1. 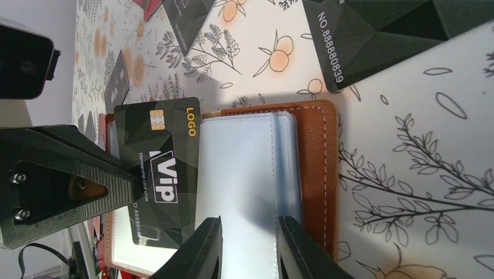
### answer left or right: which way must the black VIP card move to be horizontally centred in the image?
right

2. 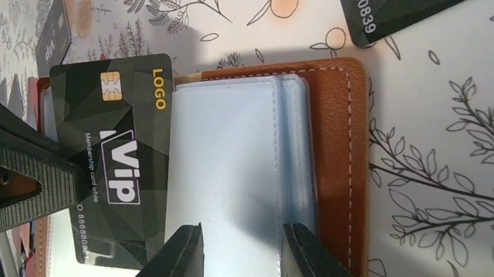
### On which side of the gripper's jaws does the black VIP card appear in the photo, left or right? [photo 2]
left

